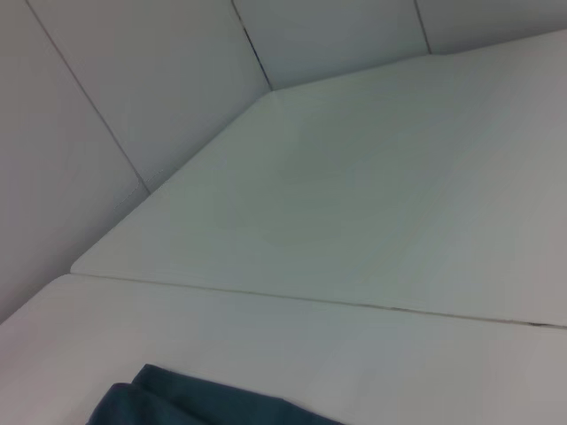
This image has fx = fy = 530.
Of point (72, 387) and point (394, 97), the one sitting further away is point (394, 97).
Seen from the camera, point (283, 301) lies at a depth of 532 millimetres.
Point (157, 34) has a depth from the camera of 993 millimetres.
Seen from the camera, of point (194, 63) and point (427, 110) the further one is point (194, 63).
